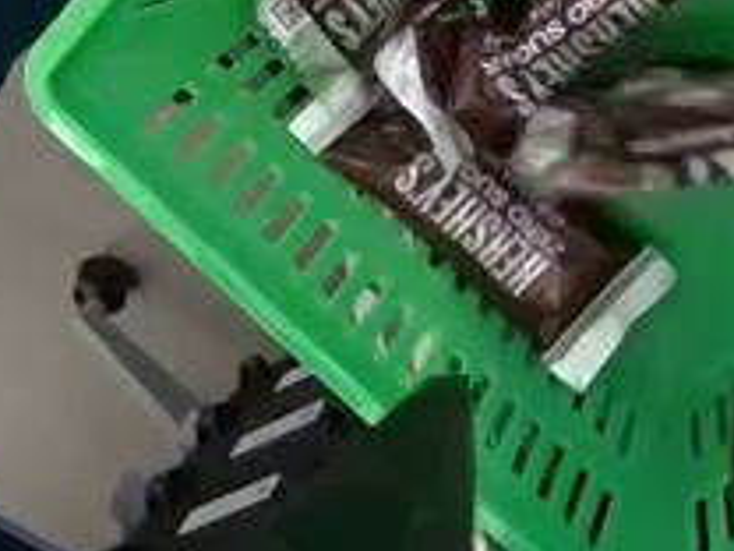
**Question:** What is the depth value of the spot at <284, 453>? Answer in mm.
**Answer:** About 413 millimetres

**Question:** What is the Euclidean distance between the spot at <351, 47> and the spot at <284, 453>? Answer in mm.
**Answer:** About 226 millimetres

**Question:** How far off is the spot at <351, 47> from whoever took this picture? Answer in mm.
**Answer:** About 214 millimetres

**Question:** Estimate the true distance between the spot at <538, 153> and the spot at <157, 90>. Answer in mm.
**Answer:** About 67 millimetres

